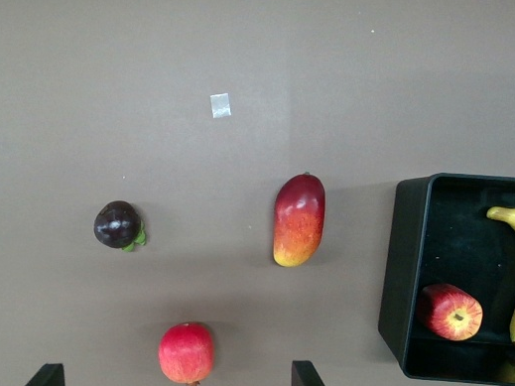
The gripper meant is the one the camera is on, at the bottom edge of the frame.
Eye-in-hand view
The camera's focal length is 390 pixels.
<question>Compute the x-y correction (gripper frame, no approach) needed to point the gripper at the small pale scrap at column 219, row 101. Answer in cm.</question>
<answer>right 3.0; up 19.5</answer>
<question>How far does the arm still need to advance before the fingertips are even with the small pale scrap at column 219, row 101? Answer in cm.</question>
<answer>36.2</answer>
